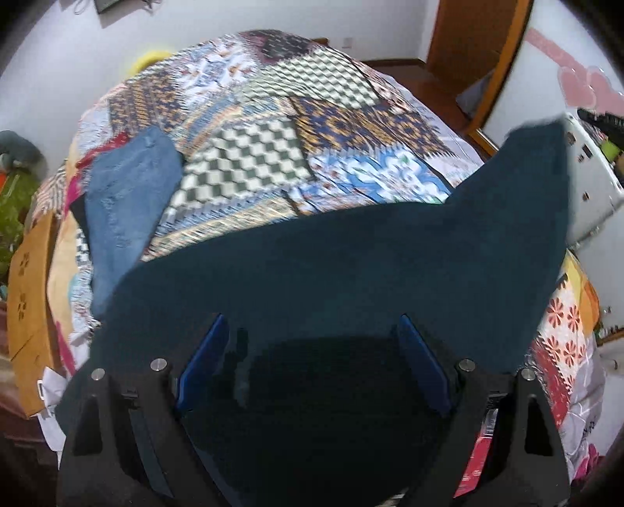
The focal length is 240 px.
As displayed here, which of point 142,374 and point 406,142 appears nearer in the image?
point 142,374

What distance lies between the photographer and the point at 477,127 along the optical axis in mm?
1028

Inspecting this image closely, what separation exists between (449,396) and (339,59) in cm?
55.5

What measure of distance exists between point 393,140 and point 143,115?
0.535 metres

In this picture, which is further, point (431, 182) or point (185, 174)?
point (431, 182)

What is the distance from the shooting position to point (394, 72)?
1.473 metres

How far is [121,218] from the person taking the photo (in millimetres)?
267

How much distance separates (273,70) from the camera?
38.7 cm

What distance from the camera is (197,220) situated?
8.85 inches

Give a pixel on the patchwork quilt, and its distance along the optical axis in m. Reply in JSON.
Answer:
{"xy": [273, 128], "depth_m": 0.271}

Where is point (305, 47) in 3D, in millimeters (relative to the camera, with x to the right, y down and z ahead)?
(-15, -466, 397)

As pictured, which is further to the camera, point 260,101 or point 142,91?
point 142,91

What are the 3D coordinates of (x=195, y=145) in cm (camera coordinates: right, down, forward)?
(-16.2, -15.0, 28.5)

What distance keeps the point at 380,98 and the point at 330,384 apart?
46.8 centimetres

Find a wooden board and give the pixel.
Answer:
(31, 284)

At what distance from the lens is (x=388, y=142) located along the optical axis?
1.088 feet

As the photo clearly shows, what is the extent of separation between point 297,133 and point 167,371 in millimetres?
291

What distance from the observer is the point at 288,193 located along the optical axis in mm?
254

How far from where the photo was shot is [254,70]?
0.405 meters
